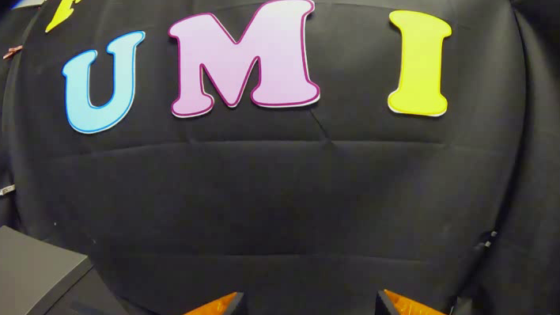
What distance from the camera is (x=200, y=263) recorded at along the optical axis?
2.268 feet

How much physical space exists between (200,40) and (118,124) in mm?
332

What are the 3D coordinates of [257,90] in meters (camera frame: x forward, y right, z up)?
(0.574, -0.054, 0.176)

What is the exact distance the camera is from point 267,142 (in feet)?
1.97

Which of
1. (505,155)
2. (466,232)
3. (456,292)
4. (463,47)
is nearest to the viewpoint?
(463,47)

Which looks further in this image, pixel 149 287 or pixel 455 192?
pixel 149 287

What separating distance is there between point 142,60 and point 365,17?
560mm

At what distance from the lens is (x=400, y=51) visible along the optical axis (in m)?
0.52

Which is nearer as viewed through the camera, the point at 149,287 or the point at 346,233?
the point at 346,233

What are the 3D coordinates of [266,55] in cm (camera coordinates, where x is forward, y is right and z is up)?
(55.2, -3.6, 27.0)

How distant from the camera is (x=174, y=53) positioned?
0.57 metres

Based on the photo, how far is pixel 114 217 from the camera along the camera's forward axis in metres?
0.68

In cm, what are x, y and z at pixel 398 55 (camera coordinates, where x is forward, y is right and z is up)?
(52.2, 26.2, 28.7)

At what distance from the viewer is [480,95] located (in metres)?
0.52

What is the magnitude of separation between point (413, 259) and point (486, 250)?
30.0 cm

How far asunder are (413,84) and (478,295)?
0.85 metres

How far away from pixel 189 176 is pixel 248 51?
37.8cm

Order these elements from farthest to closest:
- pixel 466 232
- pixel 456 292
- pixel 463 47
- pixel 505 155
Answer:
pixel 456 292 → pixel 466 232 → pixel 505 155 → pixel 463 47

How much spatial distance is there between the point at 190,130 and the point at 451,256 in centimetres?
86.0

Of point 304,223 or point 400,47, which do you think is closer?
point 400,47

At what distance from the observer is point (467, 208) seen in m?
0.58

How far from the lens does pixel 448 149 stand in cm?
55.9

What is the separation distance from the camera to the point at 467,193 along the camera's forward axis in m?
0.57
